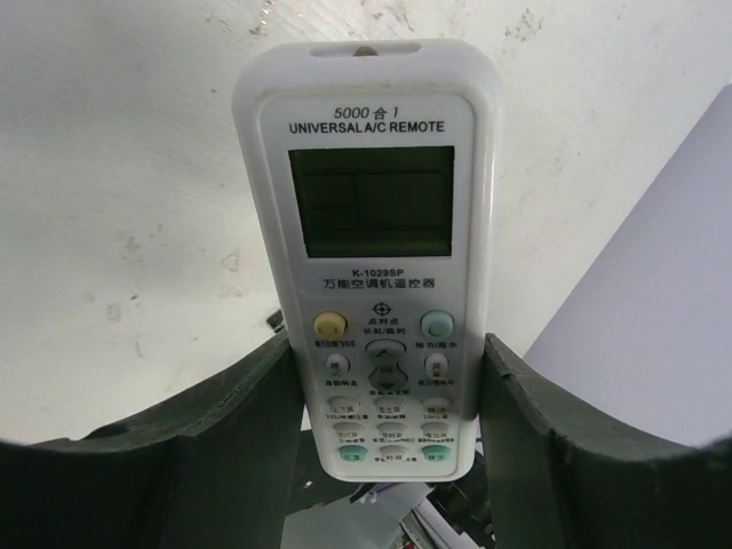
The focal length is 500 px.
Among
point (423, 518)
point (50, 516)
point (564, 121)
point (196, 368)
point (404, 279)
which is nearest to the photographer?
point (50, 516)

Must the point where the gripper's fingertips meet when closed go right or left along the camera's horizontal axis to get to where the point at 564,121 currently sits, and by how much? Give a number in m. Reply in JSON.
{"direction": "right", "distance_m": 0.164}

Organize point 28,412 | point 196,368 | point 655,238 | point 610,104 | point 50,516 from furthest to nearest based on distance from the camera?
point 655,238 → point 610,104 → point 196,368 → point 28,412 → point 50,516

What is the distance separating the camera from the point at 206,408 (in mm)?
86

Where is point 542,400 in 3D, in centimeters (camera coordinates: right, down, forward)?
(3.2, 2.3, 8.6)

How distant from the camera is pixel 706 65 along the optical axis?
57.1 cm

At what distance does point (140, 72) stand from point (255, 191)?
120 mm

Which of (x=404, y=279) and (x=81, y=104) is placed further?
(x=81, y=104)

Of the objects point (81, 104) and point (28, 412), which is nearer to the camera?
point (81, 104)

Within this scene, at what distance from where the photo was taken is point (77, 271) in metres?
0.215

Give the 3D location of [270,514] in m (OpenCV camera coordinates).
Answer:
(-0.021, 0.052, 0.109)

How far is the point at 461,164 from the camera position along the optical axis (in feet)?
0.294

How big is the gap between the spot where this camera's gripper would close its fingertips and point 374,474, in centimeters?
4.4

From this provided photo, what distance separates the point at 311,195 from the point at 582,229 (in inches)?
23.47

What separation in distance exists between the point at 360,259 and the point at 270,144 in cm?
2.9

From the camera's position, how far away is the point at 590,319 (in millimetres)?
799

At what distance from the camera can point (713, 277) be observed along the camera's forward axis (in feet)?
2.310

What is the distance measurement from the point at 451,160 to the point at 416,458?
94mm

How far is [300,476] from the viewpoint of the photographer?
476 millimetres

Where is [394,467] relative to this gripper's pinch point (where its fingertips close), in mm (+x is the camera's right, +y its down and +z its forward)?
(1, 40, 1)

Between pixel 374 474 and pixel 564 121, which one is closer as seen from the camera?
pixel 374 474

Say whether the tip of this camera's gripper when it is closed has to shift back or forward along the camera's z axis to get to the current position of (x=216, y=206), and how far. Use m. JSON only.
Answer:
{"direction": "forward", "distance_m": 0.092}

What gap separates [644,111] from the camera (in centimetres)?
52.5

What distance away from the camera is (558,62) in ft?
1.172

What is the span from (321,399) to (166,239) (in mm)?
138

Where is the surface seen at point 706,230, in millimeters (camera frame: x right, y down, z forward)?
(526, -68, 718)
